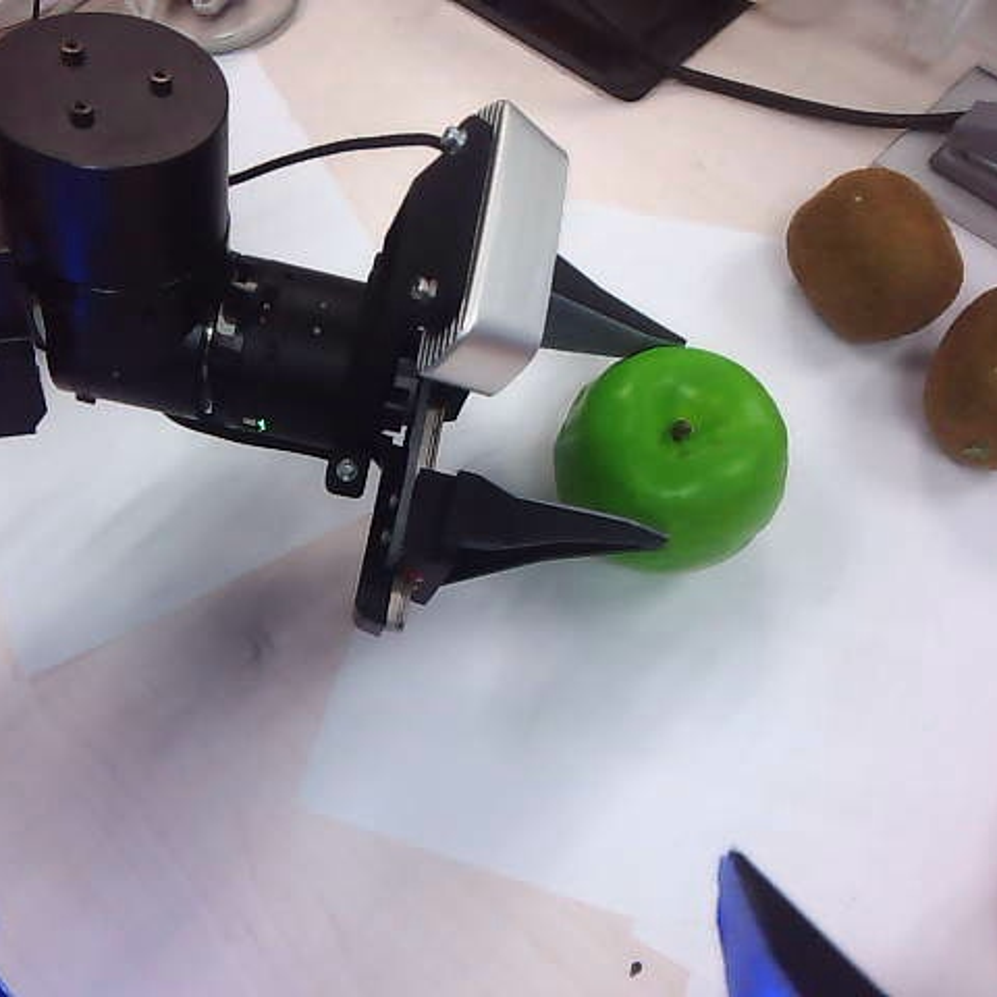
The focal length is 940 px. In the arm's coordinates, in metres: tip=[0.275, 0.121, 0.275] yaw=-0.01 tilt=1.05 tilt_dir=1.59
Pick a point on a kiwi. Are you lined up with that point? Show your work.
Kiwi: pixel (873, 254)
Going straight down, the gripper lands at: (448, 968)
Offset right in the picture ≈ 0.163 m
Offset up in the picture ≈ 0.252 m
Picture right, in the arm's axes = (cos(yaw), sin(yaw)) = (cos(-0.01), sin(-0.01)) = (1.000, -0.010)
Picture up, in the arm's axes = (-sin(yaw), cos(yaw)) = (0.010, 1.000)
Move = offset right · picture right + offset up · picture up = 0.163 · (1.000, -0.010) + 0.252 · (0.010, 1.000) = (0.166, 0.250) m
Goal = tip + move = (0.275, 0.121) + (0.166, 0.250) = (0.441, 0.371) m
Distance to move = √(0.166² + 0.250²) = 0.300 m
Lined up (within 0.02 m)? 0.300 ≥ 0.02, so no
